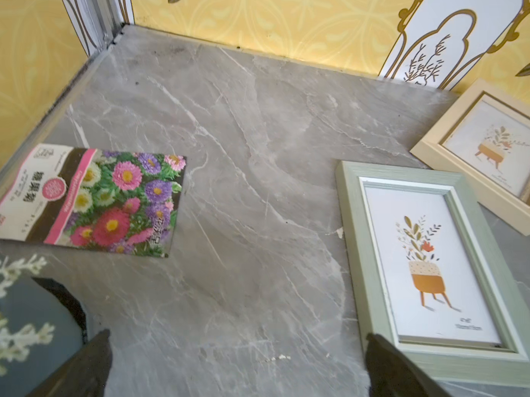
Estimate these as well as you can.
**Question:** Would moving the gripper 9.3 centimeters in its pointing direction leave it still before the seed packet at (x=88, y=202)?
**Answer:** yes

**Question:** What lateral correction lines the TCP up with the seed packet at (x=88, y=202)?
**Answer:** I'd say 14.7 centimeters to the left.

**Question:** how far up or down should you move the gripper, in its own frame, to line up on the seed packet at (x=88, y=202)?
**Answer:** It's 2.8 centimeters down in the gripper's frame.

